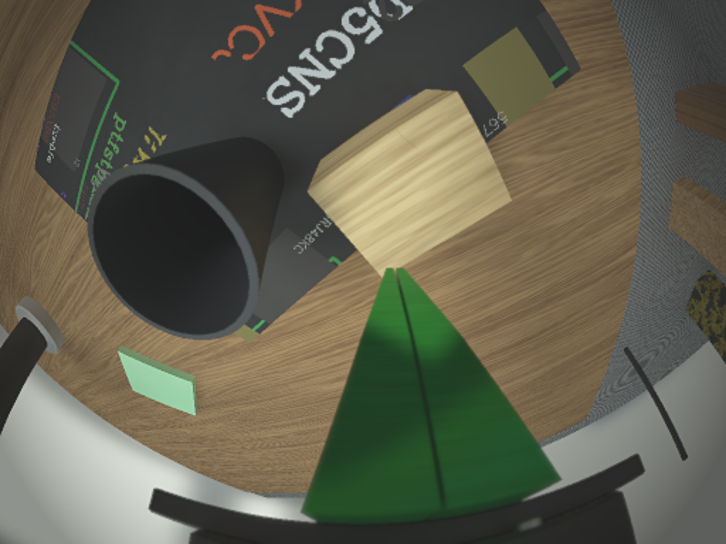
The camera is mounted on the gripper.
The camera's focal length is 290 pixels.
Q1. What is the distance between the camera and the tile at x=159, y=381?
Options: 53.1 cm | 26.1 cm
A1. 26.1 cm

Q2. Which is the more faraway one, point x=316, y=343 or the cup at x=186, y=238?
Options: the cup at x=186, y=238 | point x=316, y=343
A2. point x=316, y=343

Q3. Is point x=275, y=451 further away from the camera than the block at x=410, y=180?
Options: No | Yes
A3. Yes

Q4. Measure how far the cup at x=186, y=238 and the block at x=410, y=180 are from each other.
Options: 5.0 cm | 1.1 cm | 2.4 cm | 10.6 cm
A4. 10.6 cm

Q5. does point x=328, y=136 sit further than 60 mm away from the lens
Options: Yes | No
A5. Yes

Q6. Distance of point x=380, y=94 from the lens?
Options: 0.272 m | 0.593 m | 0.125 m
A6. 0.125 m

